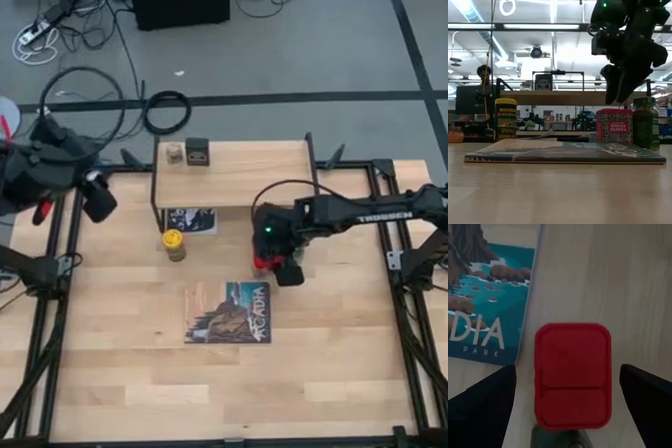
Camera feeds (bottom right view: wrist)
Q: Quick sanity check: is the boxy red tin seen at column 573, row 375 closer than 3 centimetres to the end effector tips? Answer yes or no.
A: Yes.
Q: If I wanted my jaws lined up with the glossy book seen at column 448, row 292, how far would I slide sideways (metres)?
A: left 0.105
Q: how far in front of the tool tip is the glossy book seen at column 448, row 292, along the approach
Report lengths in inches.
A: 3.8
